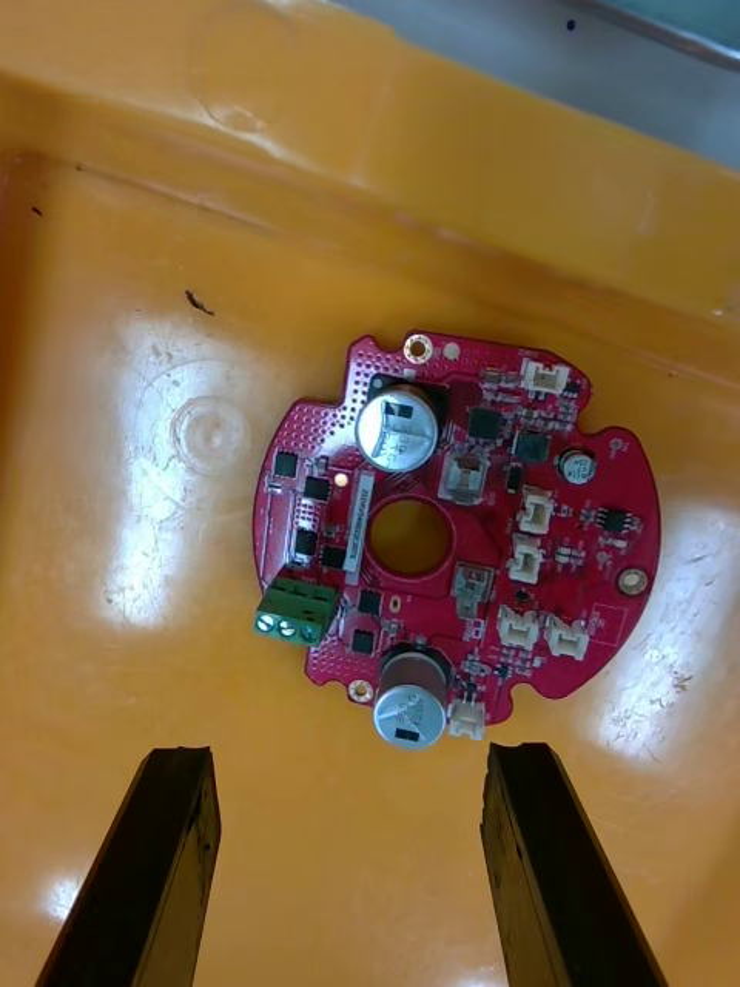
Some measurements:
How much is the width of the circuit board @ column 548, row 552? Round it. Write numbers in words. four inches
What distance separates the circuit board @ column 548, row 552 from the camera? Round it. Write numbers in words. five inches
